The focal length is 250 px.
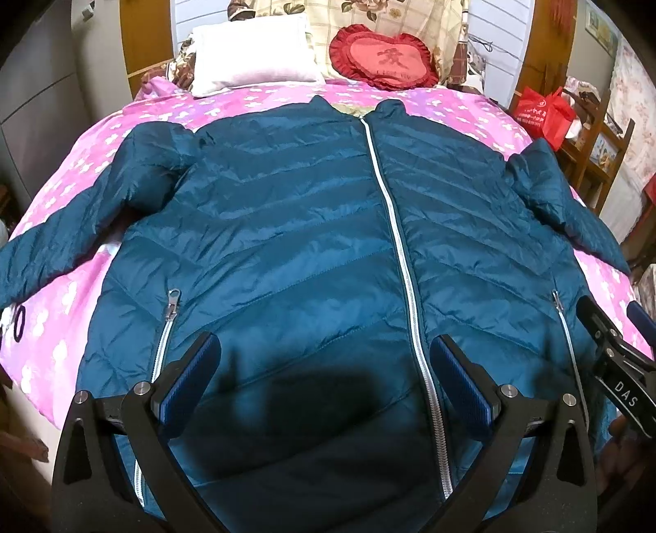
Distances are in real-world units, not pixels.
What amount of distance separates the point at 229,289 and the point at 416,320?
131 millimetres

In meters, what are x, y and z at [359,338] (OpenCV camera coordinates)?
(0.021, 0.042, 0.148)

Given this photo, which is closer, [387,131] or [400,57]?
[387,131]

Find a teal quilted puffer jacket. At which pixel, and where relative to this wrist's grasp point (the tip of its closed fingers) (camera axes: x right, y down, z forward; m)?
(286,229), offset (-0.030, -0.067, 0.073)

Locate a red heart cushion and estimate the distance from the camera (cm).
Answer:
(385, 57), 71.8 cm

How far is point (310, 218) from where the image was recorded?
0.211 metres

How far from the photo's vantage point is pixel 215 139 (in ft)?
0.967

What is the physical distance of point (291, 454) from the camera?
10.3cm

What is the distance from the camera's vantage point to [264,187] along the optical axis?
24.2 centimetres

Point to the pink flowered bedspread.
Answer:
[49,349]

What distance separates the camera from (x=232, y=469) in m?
0.094

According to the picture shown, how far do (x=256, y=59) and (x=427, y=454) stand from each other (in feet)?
3.046

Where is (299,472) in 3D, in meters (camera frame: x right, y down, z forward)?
(-0.013, 0.101, 0.095)

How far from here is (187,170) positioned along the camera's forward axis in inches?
9.80

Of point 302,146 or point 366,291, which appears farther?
point 302,146

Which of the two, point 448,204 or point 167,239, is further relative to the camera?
point 448,204

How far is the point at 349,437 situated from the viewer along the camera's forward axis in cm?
10.8

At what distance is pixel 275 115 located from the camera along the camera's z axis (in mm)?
342

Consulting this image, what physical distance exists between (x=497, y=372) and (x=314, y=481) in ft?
0.438

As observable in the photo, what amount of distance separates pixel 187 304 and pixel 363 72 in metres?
1.013

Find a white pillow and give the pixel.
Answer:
(254, 53)
